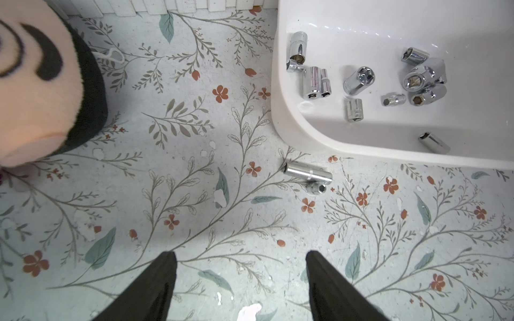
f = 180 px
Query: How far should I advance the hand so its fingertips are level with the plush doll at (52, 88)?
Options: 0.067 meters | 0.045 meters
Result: 0.045 meters
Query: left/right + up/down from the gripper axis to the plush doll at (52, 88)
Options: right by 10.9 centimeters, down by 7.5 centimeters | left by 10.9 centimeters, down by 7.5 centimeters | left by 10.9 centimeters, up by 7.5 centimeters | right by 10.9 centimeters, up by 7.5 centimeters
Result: left by 10.9 centimeters, up by 7.5 centimeters
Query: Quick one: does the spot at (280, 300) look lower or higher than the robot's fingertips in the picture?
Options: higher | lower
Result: lower
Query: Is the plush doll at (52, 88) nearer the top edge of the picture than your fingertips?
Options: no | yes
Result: yes
